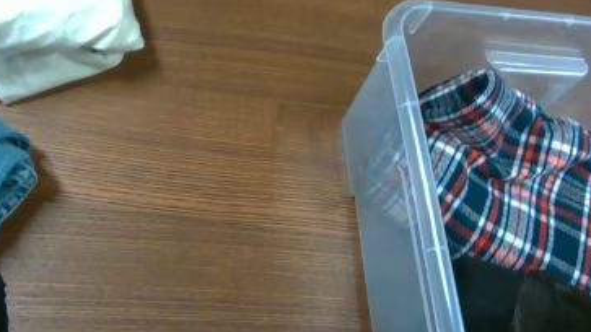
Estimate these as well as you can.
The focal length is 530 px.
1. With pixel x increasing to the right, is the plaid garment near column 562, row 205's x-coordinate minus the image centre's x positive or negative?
positive
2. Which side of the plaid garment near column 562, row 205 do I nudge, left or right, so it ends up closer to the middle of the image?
right
